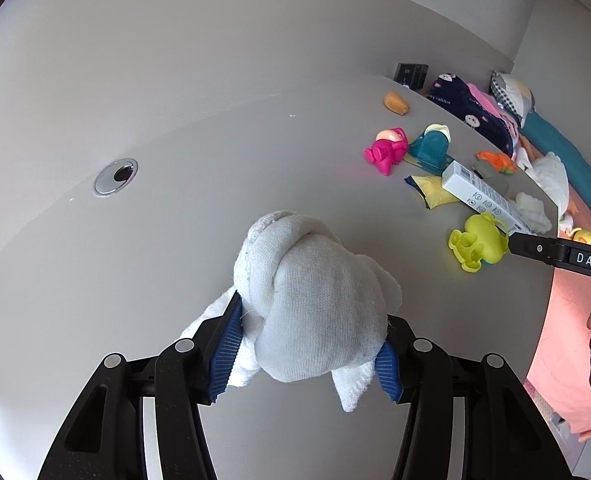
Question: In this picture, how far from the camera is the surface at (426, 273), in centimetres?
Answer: 20.2 centimetres

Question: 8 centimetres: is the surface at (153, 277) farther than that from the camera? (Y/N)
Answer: Y

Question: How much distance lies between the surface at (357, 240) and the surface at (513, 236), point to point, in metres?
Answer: 0.143 metres

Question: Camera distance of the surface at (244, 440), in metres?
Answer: 0.123 metres

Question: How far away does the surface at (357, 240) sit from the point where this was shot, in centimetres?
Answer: 21.7 centimetres

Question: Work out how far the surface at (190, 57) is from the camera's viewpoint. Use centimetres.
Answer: 23.7 centimetres

